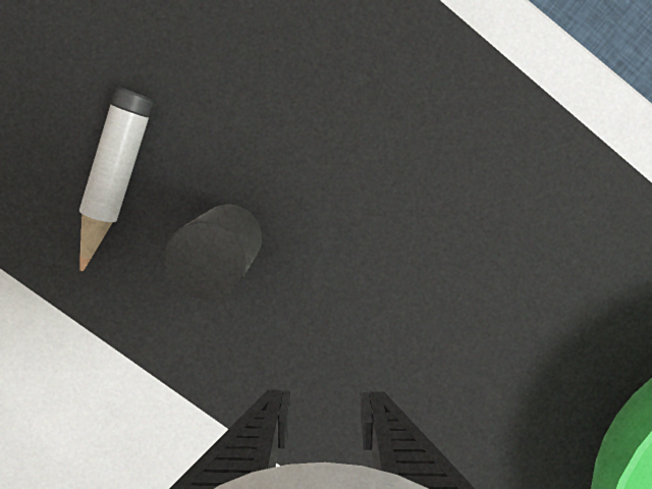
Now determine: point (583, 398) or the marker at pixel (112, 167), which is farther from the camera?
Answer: point (583, 398)
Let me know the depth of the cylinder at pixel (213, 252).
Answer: 21.4 cm
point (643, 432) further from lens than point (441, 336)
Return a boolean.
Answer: false
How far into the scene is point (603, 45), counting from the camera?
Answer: 96.0 cm
